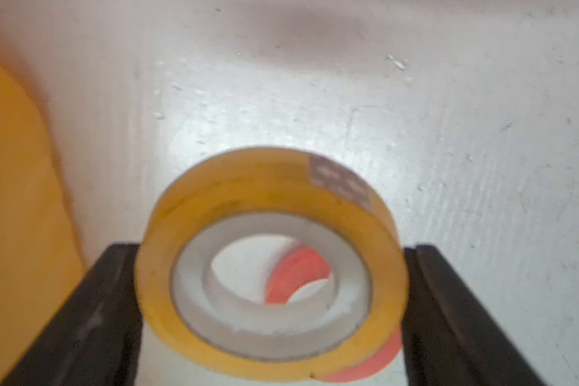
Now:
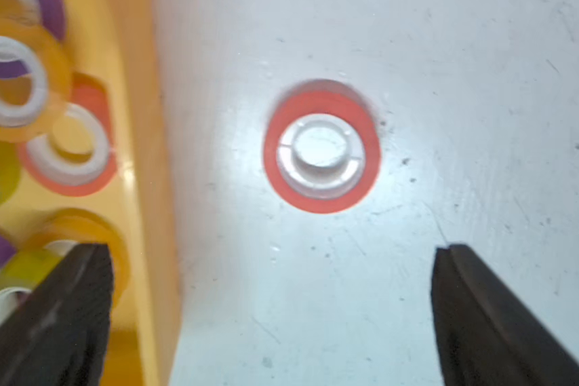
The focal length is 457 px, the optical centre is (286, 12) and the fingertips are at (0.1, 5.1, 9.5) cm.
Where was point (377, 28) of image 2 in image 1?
[399, 173]
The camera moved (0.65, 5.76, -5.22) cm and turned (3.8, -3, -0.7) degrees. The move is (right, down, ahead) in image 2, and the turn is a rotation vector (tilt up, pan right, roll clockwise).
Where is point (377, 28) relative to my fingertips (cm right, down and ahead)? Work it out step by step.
Same point in image 1: (399, 173)
Lens distortion: small
With the camera's turn undone = (399, 173) rotated by (-3.8, 3, 0.7) degrees = (426, 212)
Disparity in y = 212 - 28 = 184 px
Pixels from centre = 212 - 12 = 200 px
Depth = (focal length · move down - pixels from centre · move ahead) / disparity = (457 · 5.76 - 200 · (-5.22)) / 184 = (2632.32 - (-1044)) / 184 = 3676.32 / 184 = 20.0 cm
Right of the camera = (x - centre x) · depth / focal length = (377 - 286) · 20.0 / 457 = 4.0 cm
Down from the camera = (y - centre y) · depth / focal length = (28 - 12) · 20.0 / 457 = 0.7 cm
Offset = (right, down, depth) - fingertips = (4.0, 0.7, 20.0) - (0.1, 5.1, 9.5) = (3.9, -4.4, 10.5) cm
Between the fingers? no
